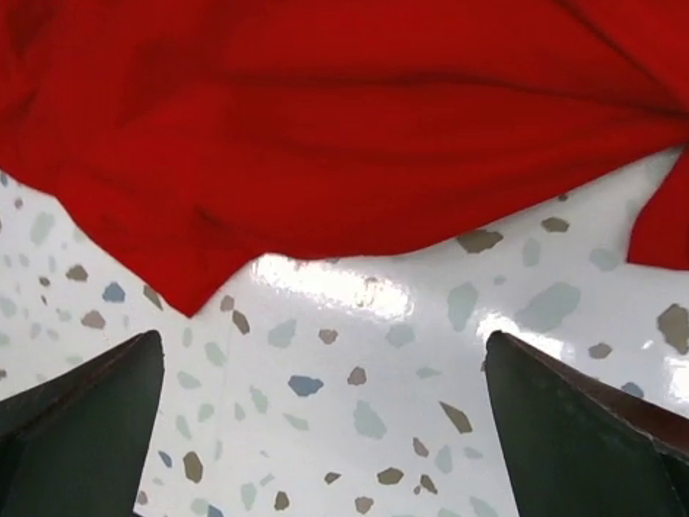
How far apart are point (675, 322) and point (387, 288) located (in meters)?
0.12

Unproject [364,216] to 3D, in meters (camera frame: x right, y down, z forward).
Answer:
(0.008, -0.017, 0.240)

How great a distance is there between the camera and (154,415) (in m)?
0.14

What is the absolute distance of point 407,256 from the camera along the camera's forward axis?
0.26 m

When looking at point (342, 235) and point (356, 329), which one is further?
point (356, 329)

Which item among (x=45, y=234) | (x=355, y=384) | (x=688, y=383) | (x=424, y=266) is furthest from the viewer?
(x=45, y=234)

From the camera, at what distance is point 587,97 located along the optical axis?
0.21 meters

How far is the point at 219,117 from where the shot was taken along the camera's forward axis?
280 millimetres

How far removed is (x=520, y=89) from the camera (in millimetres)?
218

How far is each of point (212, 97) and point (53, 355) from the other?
21.0 centimetres

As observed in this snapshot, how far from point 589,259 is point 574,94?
6.4cm

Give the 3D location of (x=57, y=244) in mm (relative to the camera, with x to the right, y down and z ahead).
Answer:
(-181, -9, 356)

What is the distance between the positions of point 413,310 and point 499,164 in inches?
3.07

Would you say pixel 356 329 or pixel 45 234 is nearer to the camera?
pixel 356 329

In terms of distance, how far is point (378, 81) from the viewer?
24.1 cm

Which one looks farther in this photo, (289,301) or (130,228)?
(130,228)

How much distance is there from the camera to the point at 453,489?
0.26 meters

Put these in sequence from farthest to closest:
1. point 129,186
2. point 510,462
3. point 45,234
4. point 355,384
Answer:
point 45,234
point 129,186
point 355,384
point 510,462

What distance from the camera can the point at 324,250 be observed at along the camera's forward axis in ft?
0.83

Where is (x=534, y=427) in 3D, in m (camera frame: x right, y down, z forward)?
(0.038, 0.034, 0.116)

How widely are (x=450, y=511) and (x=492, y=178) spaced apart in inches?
6.14

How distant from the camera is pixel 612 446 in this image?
84 millimetres

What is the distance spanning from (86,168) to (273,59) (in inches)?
5.82
